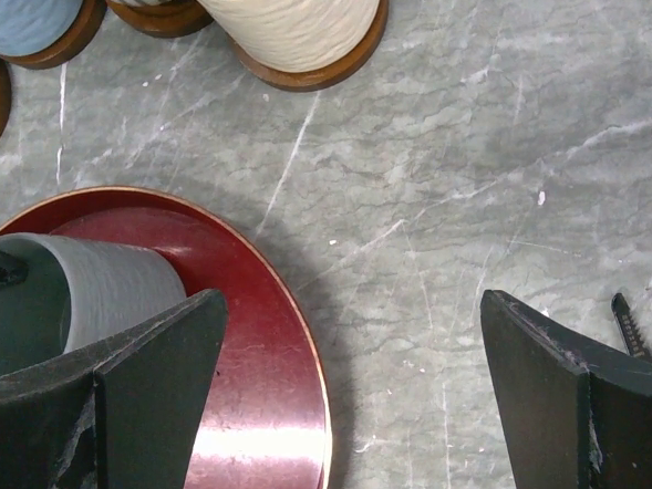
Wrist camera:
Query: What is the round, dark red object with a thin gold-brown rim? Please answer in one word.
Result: Plate
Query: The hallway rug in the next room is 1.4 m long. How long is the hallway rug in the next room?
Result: It is 1.4 m long.
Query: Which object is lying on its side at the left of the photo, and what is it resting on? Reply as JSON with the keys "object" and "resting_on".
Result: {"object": "grey cup", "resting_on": "red plate"}
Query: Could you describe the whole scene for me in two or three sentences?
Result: A grey marbled surface with white veins is seen from a gripper's camera, with the dark gripper fingers at the bottom left and right. A grey cup-like object lies on its side on a shiny red plate at the left. Along the top left are pale blue and cream objects on round brown bases.
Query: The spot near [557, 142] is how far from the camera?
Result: 10.6 in
